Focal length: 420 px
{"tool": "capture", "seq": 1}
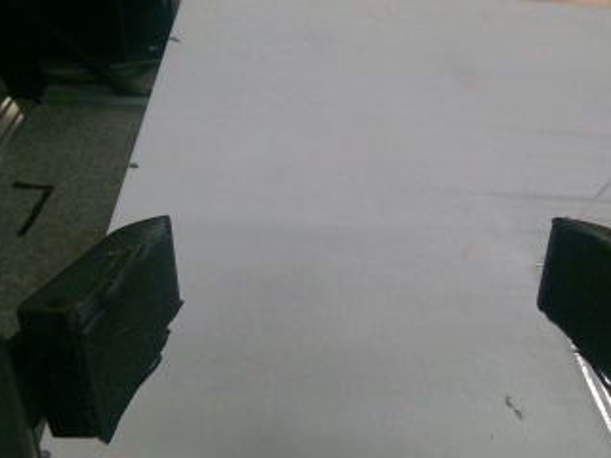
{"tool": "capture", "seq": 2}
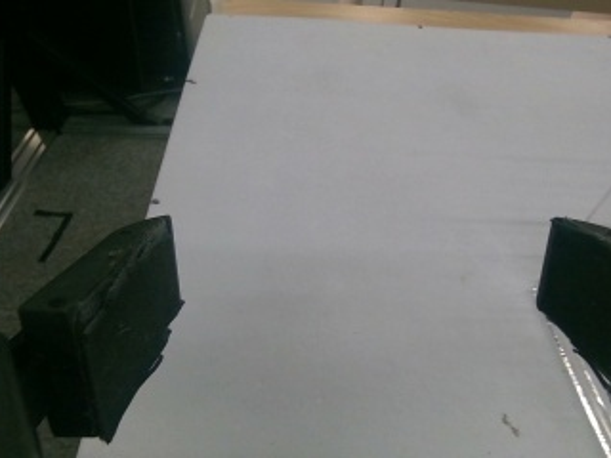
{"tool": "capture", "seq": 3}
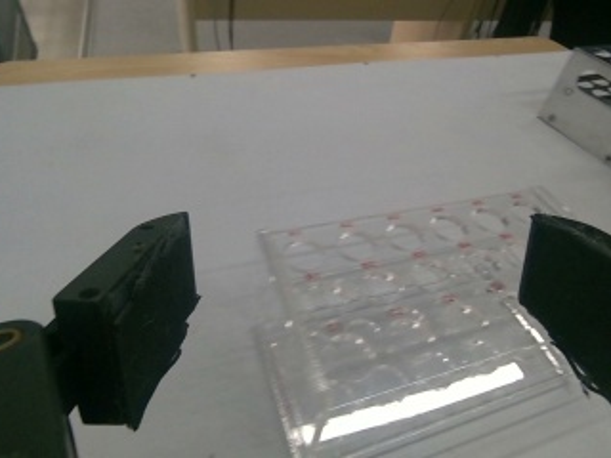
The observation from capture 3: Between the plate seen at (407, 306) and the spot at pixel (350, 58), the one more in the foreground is the plate seen at (407, 306).
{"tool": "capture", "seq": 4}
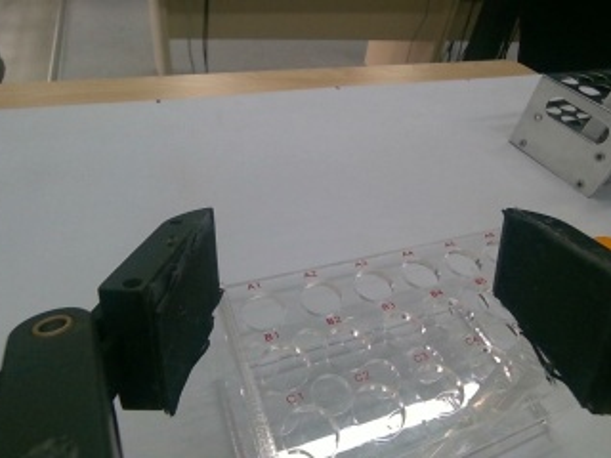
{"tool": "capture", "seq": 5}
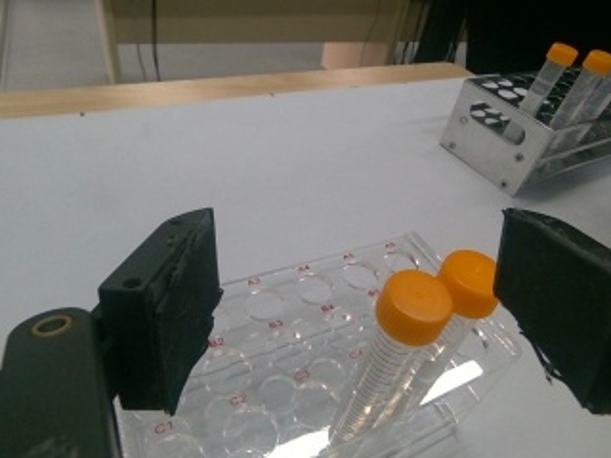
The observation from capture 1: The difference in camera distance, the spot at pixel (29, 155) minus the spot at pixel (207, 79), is 0.88 m.
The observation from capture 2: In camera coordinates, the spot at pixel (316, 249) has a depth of 0.21 m.
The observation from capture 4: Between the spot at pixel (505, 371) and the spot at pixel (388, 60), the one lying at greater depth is the spot at pixel (388, 60).
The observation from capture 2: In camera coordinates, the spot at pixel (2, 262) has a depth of 0.99 m.
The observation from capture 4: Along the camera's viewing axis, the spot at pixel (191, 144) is 0.36 m out.
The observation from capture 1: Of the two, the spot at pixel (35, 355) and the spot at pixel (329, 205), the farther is the spot at pixel (329, 205).
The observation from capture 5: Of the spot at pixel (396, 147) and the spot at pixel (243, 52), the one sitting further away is the spot at pixel (243, 52).
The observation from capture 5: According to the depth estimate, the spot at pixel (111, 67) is 1.50 m from the camera.
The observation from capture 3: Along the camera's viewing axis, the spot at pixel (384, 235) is 0.19 m out.
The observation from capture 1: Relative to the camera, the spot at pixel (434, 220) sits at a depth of 0.20 m.
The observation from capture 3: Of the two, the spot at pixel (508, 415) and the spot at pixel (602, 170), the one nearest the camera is the spot at pixel (508, 415).
